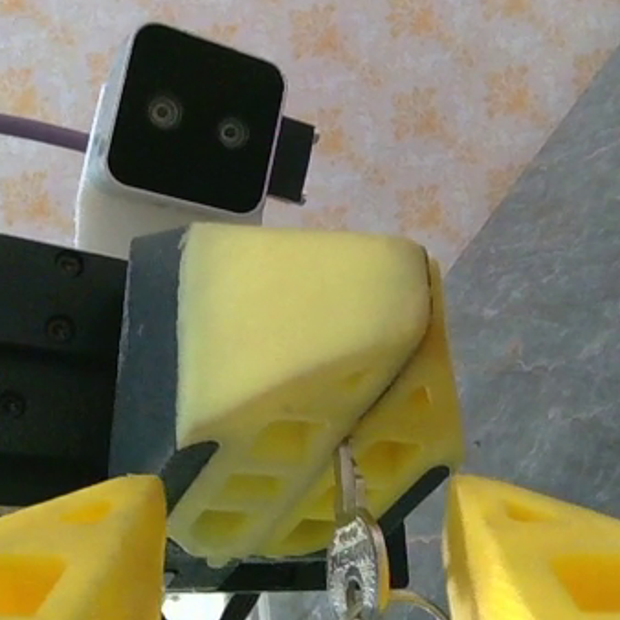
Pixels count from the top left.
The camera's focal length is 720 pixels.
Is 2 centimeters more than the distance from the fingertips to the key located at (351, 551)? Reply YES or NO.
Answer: YES
